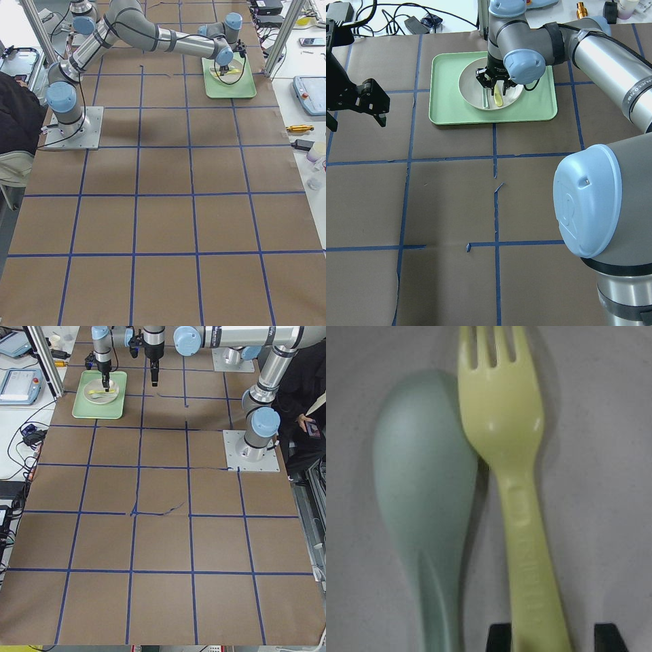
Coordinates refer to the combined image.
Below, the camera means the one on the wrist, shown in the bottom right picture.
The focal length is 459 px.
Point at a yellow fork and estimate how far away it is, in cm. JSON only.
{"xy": [509, 438], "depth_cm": 14.5}
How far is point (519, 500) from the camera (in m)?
0.152
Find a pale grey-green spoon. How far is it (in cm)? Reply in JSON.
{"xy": [426, 476], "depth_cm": 14.2}
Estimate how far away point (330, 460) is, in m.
0.159
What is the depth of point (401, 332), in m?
0.147
